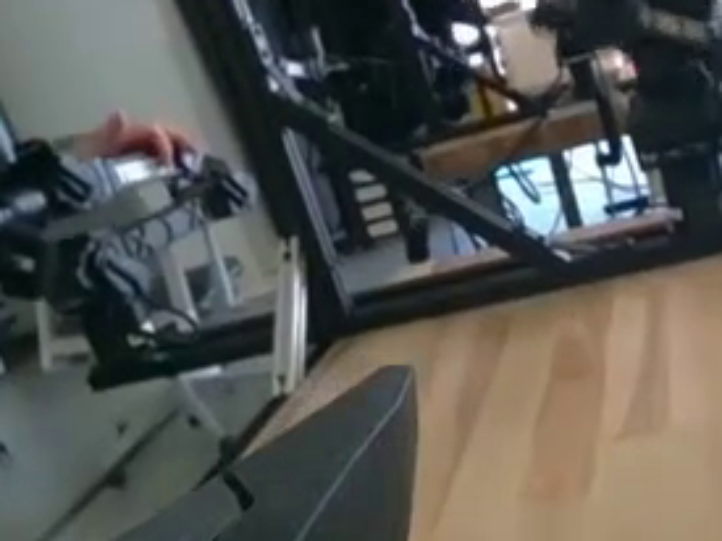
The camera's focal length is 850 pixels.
The depth of the surface at (x=704, y=69) is 54.5 centimeters.
Relative to the camera, the surface at (x=158, y=11) is deeper than the surface at (x=313, y=474) by 444.8 centimeters.
The photo places the surface at (x=355, y=74) at a depth of 209.6 centimeters.
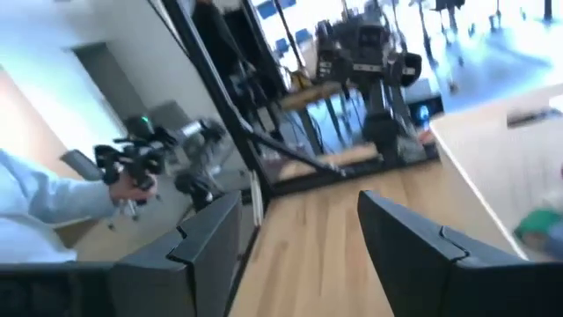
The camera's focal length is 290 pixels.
The depth of the surface at (x=313, y=303) is 50.4 centimeters.
Relative to the camera, the surface at (x=306, y=72) is deeper than the surface at (x=403, y=65) by 144.8 centimeters.
The photo places the surface at (x=111, y=45) at a depth of 431.4 centimeters.
